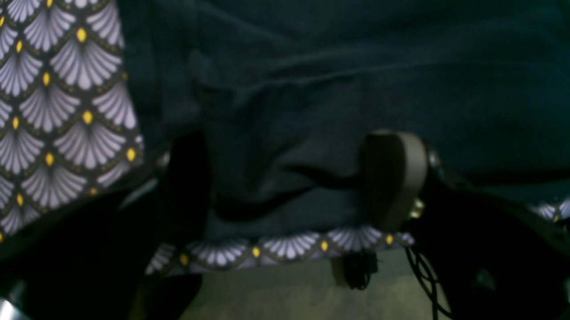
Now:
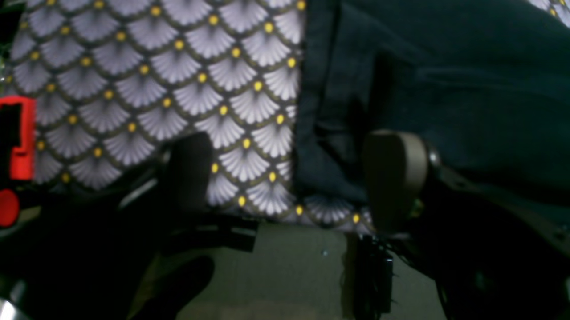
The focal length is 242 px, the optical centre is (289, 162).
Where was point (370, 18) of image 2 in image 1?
[199, 0]
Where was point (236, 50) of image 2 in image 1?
[45, 76]
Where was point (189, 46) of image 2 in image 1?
out of view
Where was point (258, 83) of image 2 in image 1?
[87, 113]
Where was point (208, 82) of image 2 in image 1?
[22, 127]
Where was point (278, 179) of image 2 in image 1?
hidden
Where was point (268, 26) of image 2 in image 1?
[80, 32]
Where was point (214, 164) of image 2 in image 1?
hidden
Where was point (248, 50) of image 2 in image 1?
[59, 71]
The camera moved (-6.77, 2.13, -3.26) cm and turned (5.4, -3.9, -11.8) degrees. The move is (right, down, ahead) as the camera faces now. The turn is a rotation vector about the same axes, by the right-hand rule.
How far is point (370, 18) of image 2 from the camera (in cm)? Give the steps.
Match in image 1: (199, 0)
Lens distortion: small
Corrected for the turn = (199, 0) rotated by (-5.4, 3.9, 11.8) degrees = (252, 22)
Disparity in x = 252 - 370 = -118 px
Pixels from centre = 252 - 289 = -37 px
Depth = (focal length * move right - pixels from centre * move ahead) / disparity = (242 * (-6.77) - (-37) * (-3.26)) / (-118) = (-1638.34 - 120.62) / (-118) = -1758.96 / (-118) = 14.9 cm
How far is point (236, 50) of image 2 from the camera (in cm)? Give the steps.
Match in image 1: (45, 76)
Lens distortion: too large to triangulate
Depth by eye ≈ 16.4 cm
